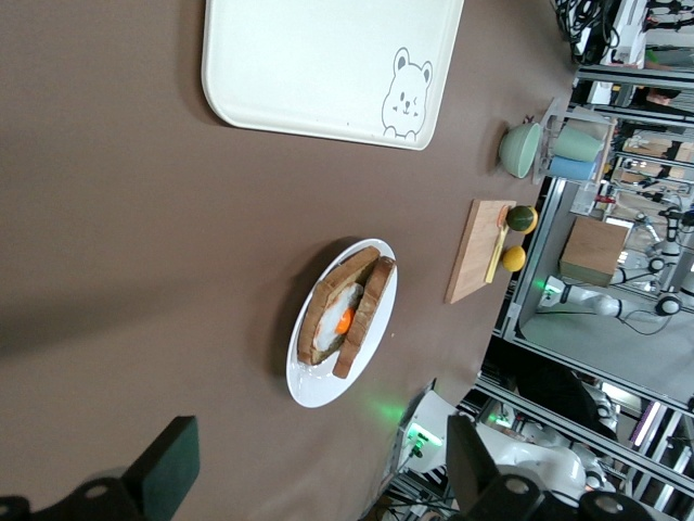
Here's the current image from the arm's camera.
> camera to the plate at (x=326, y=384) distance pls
Somewhere near 55.2 centimetres.
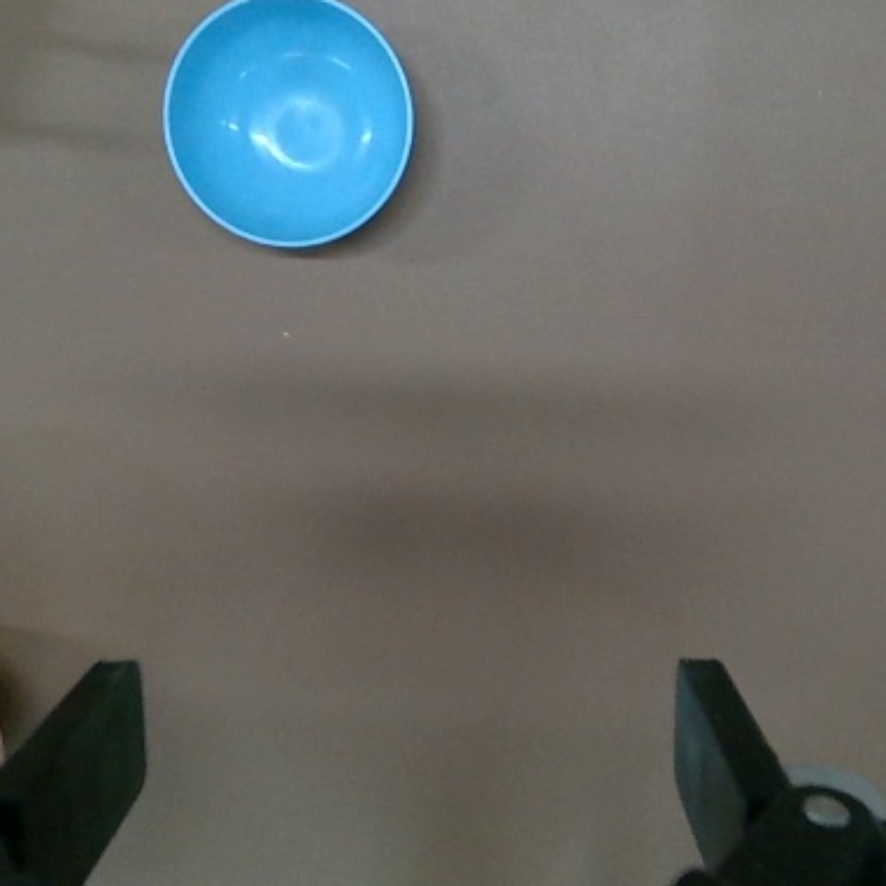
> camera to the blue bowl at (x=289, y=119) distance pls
Somewhere near 52.1 centimetres.
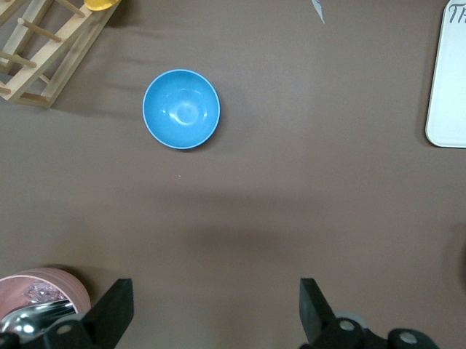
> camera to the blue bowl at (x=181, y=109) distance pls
Somewhere near 52.6 centimetres.
